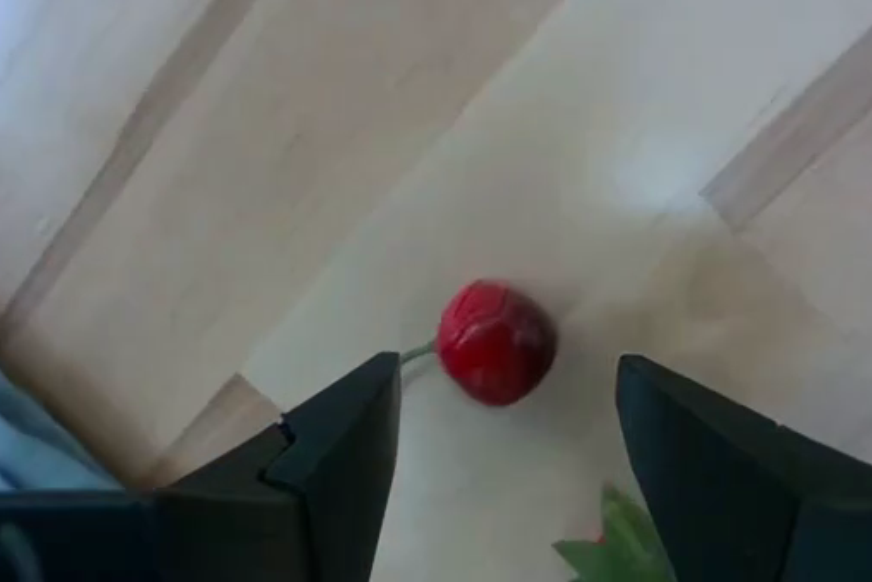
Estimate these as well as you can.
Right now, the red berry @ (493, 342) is 12 mm from the gripper tips.
